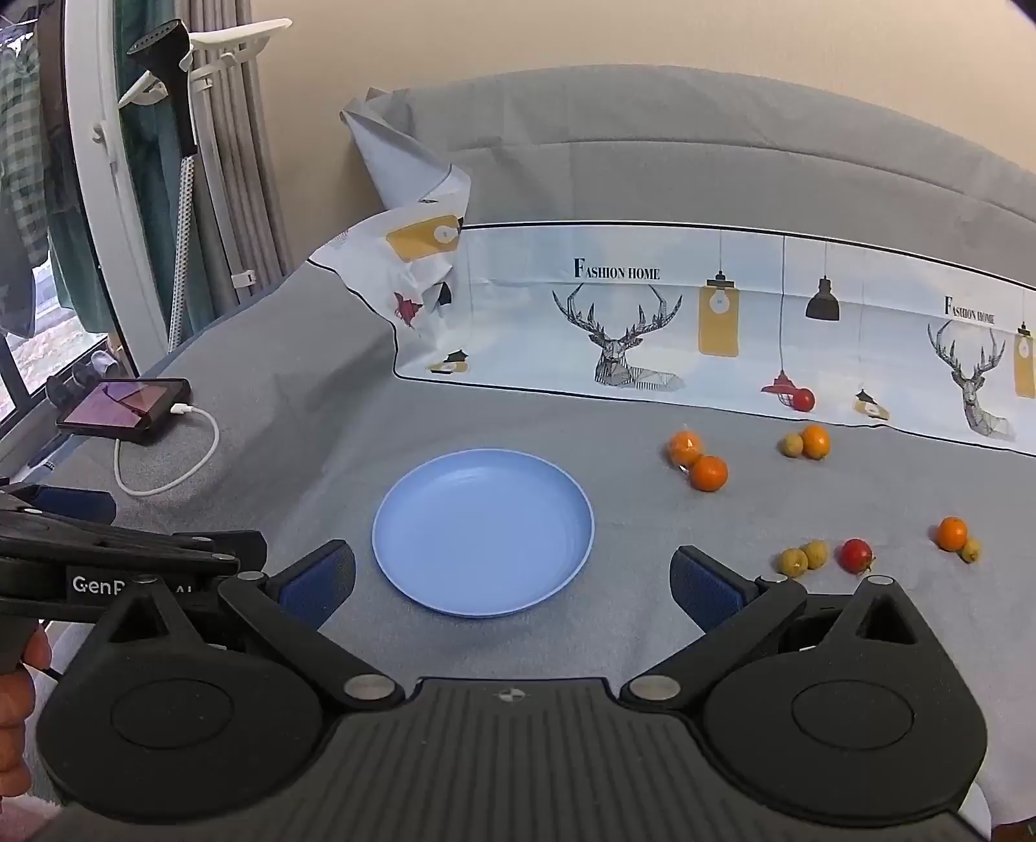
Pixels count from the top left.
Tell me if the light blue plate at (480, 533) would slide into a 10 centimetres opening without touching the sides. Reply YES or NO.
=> NO.
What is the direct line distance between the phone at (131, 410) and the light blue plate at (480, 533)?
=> About 33.5 centimetres, straight-line.
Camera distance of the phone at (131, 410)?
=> Roughly 31.9 centimetres from the viewpoint.
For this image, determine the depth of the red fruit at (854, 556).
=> Depth: 34.9 centimetres.
